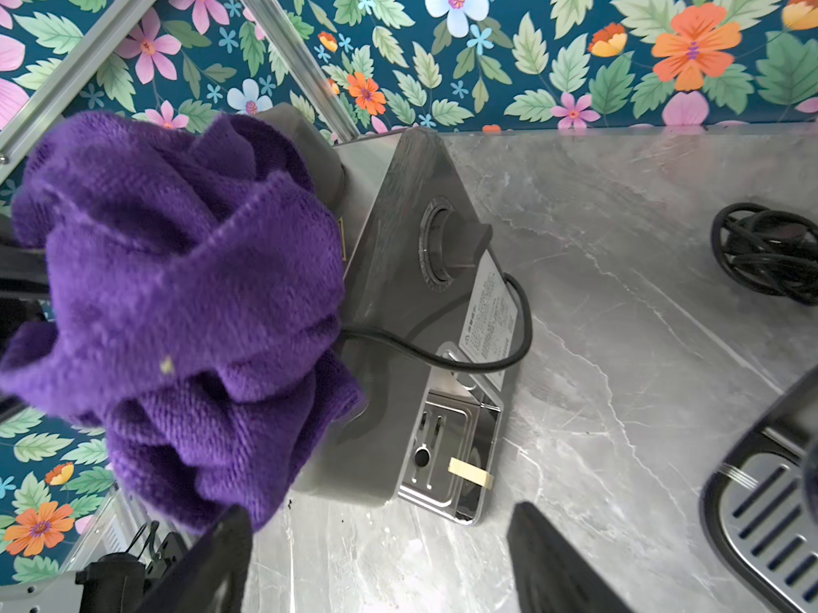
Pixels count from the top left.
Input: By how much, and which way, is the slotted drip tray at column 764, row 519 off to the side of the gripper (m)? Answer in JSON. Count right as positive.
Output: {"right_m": 0.264}
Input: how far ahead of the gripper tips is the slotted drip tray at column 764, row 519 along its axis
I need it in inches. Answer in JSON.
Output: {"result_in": 4.1}
